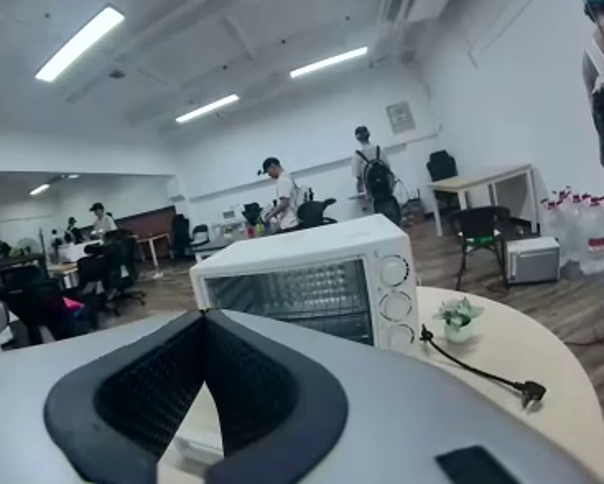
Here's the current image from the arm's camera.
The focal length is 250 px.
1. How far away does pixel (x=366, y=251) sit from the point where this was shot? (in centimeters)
About 43.3 centimeters from the camera.
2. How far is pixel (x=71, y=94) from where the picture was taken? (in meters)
Estimated at 2.113 meters.
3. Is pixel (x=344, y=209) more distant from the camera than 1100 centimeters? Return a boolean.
False
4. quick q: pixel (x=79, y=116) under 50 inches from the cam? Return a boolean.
False
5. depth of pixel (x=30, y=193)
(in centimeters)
I'd estimate 326.2 centimeters.
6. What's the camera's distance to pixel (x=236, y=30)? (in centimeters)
Somewhere near 245.4 centimeters.
